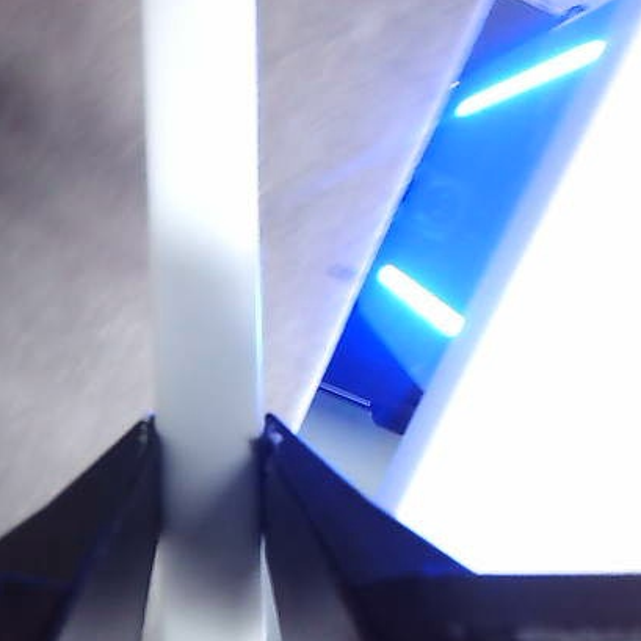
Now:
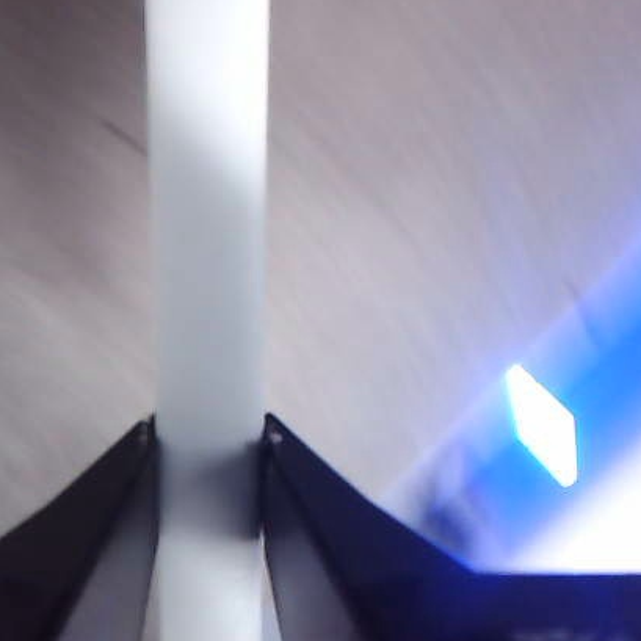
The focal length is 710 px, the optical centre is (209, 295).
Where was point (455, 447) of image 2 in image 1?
hidden
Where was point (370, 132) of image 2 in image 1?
[72, 194]
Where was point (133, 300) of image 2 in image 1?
out of view
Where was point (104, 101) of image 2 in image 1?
out of view
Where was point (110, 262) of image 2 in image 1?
out of view
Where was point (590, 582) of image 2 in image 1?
on the gripper
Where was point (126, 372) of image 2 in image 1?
out of view
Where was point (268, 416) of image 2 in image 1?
on the gripper
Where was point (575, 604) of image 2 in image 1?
on the gripper
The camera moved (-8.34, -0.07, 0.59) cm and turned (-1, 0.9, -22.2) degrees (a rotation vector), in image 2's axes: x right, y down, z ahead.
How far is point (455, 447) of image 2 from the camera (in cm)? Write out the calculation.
In image 1: hidden, so can't triangulate
Estimated depth ≈ 24.9 cm
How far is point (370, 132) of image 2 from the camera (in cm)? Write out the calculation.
In image 1: (72, 194)
Lens distortion: small
With the camera's turn undone = (72, 194) rotated by (1, -0.9, 22.2) degrees = (111, 135)
Shift in x = 111 − 370 = -259 px
Pixels from centre = 111 − 209 = -98 px
Depth = (focal length × move right − pixels from centre × move ahead) ÷ shift = (710 × (-8.34) − (-98) × 0.59) ÷ (-259) = (-5921.4 − (-57.82)) ÷ (-259) = -5863.58 ÷ (-259) = 22.6 cm
